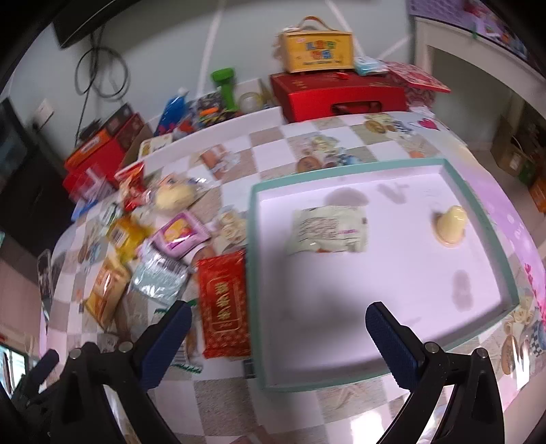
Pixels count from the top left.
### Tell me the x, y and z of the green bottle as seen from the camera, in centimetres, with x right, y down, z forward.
(-15.5, -46.8, 49.5)

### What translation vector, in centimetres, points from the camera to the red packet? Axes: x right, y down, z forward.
(-5.4, 6.6, 20.4)

